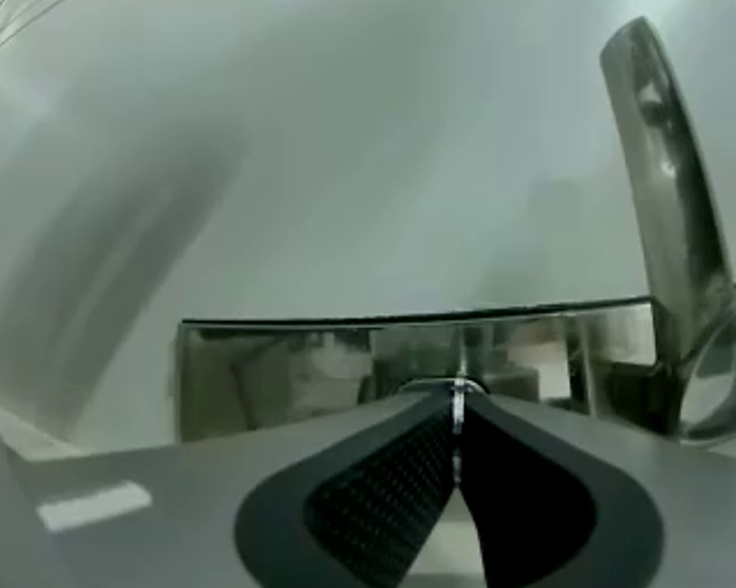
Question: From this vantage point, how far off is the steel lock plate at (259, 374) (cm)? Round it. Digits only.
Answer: 16

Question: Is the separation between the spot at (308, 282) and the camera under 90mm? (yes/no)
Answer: No

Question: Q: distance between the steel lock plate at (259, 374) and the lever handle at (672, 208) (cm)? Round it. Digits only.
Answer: 17

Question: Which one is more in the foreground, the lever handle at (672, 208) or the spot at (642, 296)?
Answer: lever handle at (672, 208)

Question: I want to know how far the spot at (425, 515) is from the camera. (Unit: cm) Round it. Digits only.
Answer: 9

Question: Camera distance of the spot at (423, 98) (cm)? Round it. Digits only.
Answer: 16

